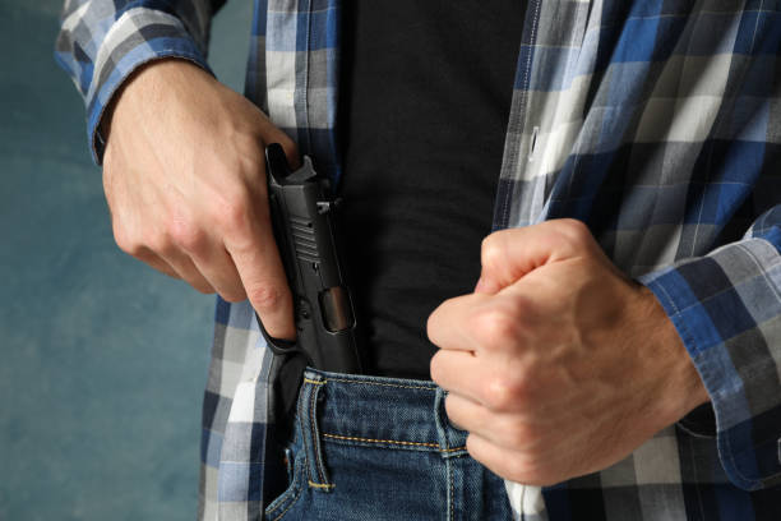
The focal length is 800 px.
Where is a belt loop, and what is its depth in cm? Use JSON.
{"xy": [313, 430], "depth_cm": 39.0}
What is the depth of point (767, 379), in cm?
33.8
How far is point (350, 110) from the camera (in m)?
0.44
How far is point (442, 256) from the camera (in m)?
0.40
